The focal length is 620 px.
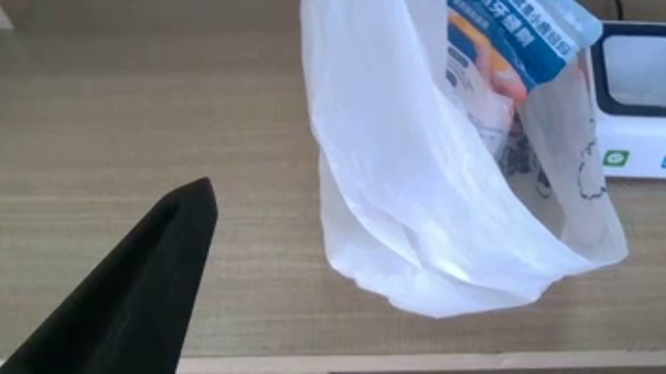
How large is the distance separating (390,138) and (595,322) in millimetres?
189

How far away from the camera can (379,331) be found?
0.40 metres

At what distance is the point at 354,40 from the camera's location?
371 mm

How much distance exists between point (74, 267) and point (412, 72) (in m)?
0.27

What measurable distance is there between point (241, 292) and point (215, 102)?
18.0 cm

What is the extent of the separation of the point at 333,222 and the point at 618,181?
0.23 meters

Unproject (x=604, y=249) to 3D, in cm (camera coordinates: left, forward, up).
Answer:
(-15.5, 34.4, -3.6)

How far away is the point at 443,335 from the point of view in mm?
394

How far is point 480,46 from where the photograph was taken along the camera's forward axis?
391 mm

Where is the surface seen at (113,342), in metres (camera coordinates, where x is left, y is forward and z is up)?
(0.030, 0.088, -0.022)

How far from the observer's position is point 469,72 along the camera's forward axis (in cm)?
39.4

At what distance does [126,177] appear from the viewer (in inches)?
19.08

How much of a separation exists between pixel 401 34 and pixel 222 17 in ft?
0.98

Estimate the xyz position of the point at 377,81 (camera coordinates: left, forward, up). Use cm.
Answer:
(-2.4, 35.5, 5.9)

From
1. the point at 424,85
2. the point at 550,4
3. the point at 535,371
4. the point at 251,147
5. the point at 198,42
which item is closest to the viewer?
the point at 424,85

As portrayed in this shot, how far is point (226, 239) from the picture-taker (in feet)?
1.46

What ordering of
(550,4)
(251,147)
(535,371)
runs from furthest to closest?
(251,147)
(535,371)
(550,4)

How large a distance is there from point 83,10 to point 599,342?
530 millimetres

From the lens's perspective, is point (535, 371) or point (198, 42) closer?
point (535, 371)

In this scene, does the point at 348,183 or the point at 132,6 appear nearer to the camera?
the point at 348,183

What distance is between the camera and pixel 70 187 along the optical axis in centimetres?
48.1

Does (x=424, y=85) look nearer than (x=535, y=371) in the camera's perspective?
Yes

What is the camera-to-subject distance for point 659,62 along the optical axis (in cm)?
44.8
